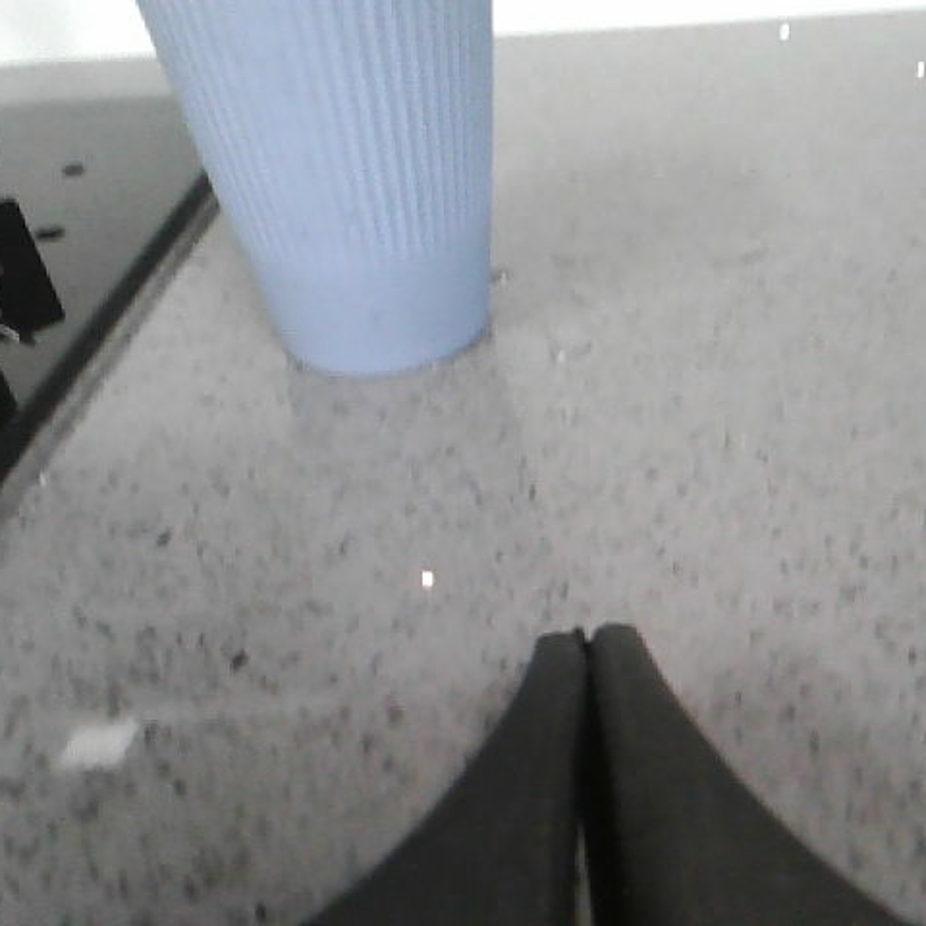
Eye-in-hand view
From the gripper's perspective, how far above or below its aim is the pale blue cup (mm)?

up 66 millimetres

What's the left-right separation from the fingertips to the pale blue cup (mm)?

left 52 millimetres

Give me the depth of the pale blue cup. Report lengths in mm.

194 millimetres

